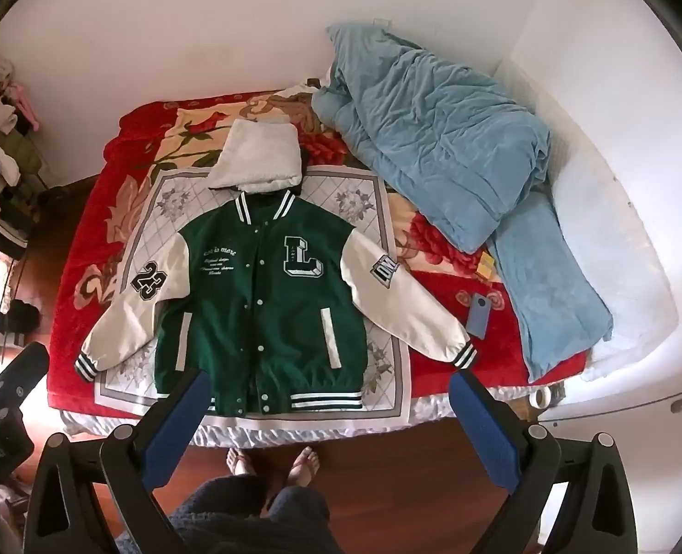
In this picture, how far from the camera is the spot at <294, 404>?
Approximately 27.7 in.

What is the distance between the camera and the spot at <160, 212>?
Approximately 35.1 in.

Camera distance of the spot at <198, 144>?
Approximately 42.1 in.

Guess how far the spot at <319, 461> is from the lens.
Approximately 42.1 in.

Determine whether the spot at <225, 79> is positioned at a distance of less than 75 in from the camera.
Yes.

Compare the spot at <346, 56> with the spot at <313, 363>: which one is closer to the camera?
The spot at <313, 363>.

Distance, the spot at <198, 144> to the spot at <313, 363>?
Approximately 42.2 in.

